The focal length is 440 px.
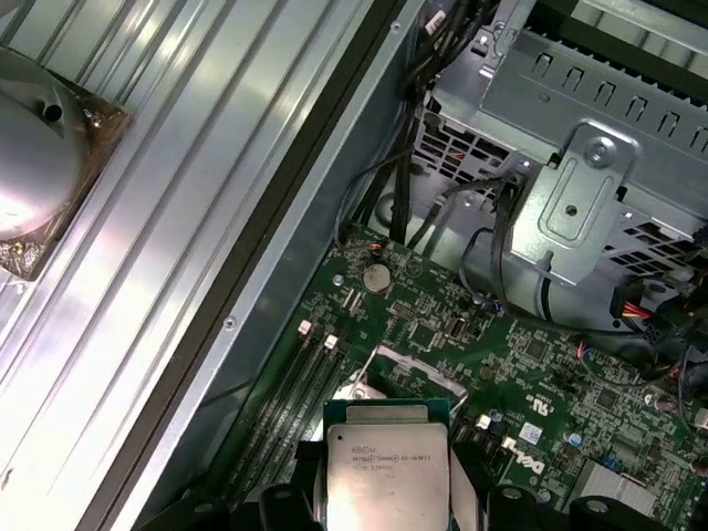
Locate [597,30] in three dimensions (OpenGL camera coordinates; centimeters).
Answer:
(13.8, 13.6, -24.4)

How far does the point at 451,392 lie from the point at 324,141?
0.675ft

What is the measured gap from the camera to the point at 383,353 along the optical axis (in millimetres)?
312

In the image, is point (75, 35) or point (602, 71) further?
point (75, 35)

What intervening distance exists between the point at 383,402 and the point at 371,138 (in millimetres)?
181

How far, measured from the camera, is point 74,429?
34.3 cm

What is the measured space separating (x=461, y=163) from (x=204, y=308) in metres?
0.201

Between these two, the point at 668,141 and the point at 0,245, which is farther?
the point at 0,245

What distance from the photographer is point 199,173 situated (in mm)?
359

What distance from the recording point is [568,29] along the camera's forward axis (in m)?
0.245

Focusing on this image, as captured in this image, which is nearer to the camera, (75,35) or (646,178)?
(646,178)

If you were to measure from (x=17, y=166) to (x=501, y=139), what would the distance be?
1.077 ft

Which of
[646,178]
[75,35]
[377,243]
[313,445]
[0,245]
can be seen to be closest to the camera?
[313,445]

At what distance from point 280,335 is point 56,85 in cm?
26.7

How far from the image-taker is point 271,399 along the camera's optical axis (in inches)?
12.20

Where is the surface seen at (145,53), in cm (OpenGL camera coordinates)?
(-17.8, 18.6, -37.0)

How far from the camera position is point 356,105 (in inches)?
6.94

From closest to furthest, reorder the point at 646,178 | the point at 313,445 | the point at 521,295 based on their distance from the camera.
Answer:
the point at 313,445 < the point at 646,178 < the point at 521,295

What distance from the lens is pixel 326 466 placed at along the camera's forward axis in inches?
5.54

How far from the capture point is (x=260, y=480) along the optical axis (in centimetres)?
30.4

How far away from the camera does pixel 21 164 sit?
0.309 m

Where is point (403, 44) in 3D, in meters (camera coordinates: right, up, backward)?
(0.021, 0.097, -0.185)

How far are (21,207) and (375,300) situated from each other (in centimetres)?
27.8
